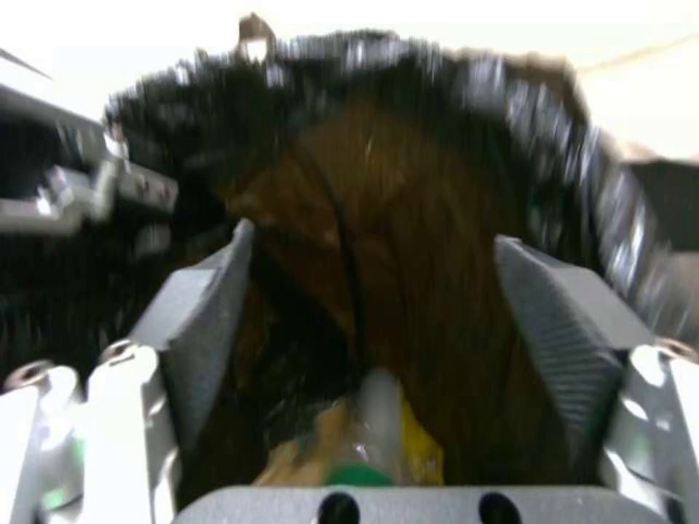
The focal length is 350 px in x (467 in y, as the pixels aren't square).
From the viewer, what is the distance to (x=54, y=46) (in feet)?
1.34

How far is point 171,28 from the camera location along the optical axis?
403mm

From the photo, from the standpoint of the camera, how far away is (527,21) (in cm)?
44.1
